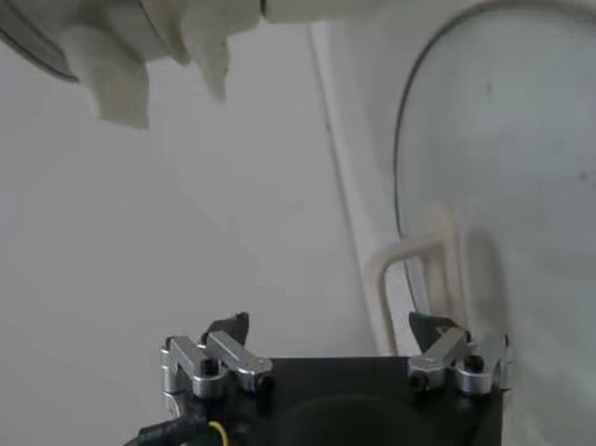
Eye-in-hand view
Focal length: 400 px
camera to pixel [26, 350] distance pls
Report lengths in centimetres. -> 60.9
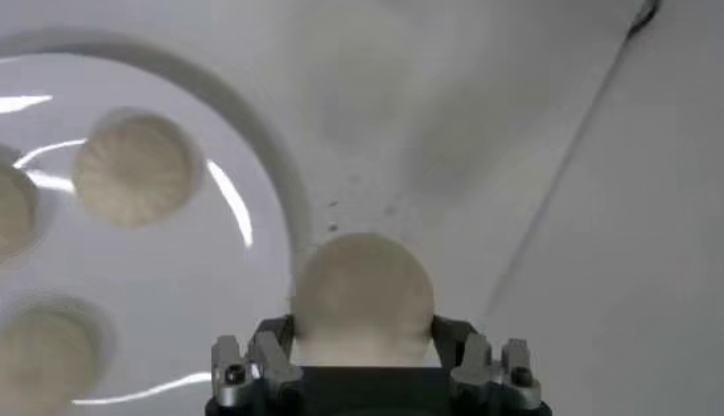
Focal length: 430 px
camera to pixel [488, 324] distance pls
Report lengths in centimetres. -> 47.5
